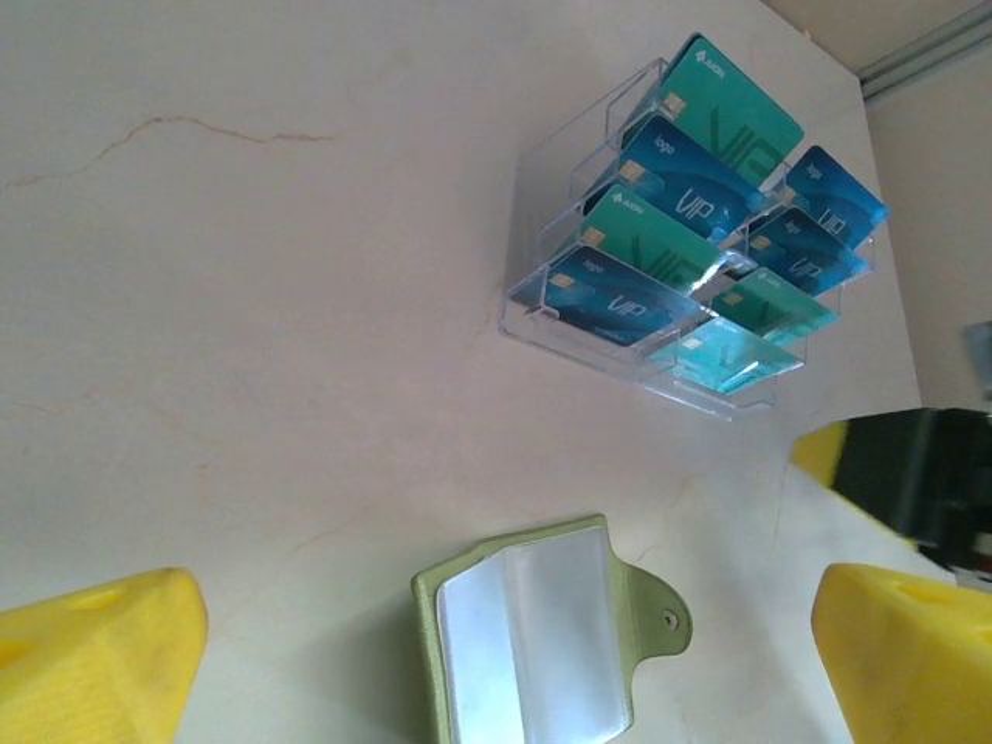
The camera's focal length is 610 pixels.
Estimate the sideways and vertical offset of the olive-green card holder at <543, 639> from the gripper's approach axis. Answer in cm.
1.8 to the right and 15.6 down
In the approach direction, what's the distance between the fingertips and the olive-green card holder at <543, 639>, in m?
0.126
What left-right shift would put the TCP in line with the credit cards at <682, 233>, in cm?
8.4 to the right
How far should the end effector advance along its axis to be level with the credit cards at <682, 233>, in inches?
8.5
